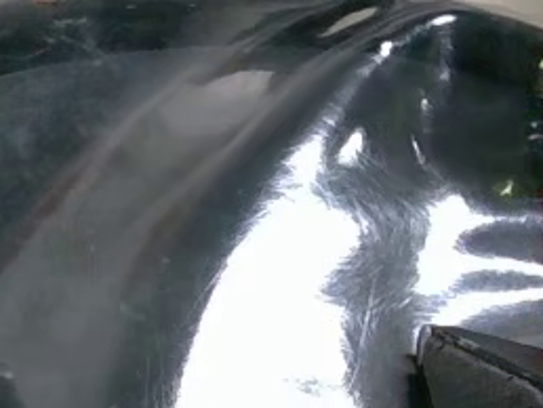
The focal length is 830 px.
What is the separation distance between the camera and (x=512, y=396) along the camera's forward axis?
0.280 ft

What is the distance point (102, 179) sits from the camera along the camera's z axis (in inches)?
4.77

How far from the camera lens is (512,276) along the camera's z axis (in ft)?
0.39

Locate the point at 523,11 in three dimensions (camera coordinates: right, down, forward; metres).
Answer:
(0.042, -0.032, 0.155)

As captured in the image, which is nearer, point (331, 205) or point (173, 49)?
point (331, 205)

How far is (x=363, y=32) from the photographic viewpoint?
14.4 cm

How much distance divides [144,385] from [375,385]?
0.03 meters

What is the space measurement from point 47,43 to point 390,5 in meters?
0.06

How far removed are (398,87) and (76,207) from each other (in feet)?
0.18

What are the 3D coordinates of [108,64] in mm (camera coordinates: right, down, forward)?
(-27, -23, 136)

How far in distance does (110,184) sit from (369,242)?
3.8 cm

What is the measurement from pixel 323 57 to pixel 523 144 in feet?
0.11

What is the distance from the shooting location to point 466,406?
0.10 metres

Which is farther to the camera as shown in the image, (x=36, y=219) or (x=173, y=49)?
(x=173, y=49)

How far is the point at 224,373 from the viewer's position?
0.338 feet

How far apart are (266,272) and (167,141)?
0.090ft

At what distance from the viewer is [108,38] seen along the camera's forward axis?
0.14m

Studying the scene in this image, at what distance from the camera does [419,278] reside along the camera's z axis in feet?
0.38

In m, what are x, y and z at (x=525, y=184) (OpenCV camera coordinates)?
(0.036, -0.002, 0.130)

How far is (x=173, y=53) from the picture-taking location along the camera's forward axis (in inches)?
5.50

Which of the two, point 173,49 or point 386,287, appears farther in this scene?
point 173,49
